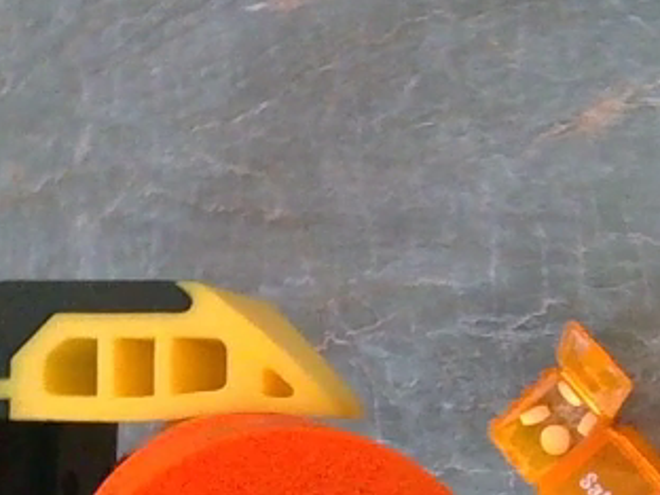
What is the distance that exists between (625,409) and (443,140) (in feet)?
0.425

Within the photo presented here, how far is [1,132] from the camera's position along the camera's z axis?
54.6 cm

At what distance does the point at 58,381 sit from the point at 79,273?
362 millimetres

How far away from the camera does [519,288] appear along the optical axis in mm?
330

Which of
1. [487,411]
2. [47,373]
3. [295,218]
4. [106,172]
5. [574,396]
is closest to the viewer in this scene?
[47,373]

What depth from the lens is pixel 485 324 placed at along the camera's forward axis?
0.338 metres

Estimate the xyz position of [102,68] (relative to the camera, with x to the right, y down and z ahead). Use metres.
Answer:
(-0.133, -0.104, 0.483)

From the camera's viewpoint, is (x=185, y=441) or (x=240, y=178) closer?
(x=185, y=441)

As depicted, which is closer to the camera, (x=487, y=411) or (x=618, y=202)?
(x=618, y=202)

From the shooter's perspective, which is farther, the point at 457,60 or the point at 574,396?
the point at 457,60

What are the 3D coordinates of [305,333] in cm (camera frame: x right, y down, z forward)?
(-1.2, 4.1, 39.2)

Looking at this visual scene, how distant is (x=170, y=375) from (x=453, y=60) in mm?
240

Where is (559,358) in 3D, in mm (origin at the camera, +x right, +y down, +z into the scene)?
(81, 39, 294)

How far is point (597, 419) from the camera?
0.293 metres

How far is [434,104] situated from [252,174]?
0.104 m

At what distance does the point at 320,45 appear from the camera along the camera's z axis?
15.38 inches

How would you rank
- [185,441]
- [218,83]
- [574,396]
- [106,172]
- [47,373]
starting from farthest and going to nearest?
[106,172] > [218,83] > [574,396] > [47,373] > [185,441]

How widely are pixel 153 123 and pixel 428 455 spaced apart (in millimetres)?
235

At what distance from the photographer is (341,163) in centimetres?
38.2

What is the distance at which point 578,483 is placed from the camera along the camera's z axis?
0.956 ft

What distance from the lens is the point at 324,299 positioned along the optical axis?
1.267 feet

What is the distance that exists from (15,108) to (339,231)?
272 millimetres

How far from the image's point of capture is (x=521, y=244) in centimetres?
33.1
